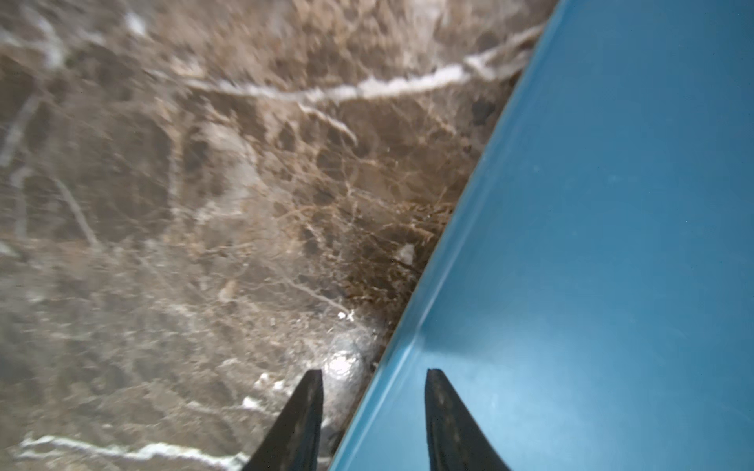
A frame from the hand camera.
Operator: What is the lateral distance, with direction, from the gripper tips to the blue tray at [579, 311] (mm)? Roughly is fine.
Robot: 78 millimetres to the right
Operator: How far should the end effector advance along its axis to be level with the blue tray at [579, 311] (mm)? Roughly is fine.
Robot: Approx. 14 millimetres
